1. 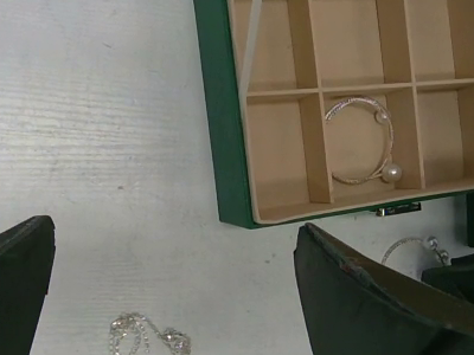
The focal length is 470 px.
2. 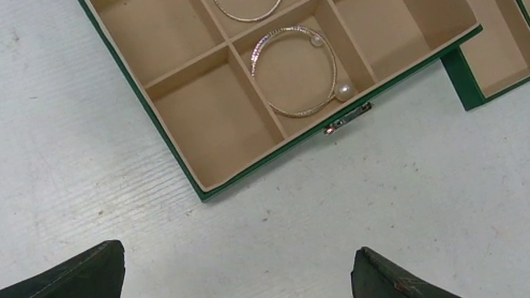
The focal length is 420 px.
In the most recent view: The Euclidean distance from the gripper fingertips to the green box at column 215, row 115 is 19 centimetres.
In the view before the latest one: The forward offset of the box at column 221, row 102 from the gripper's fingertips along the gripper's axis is 15 centimetres.
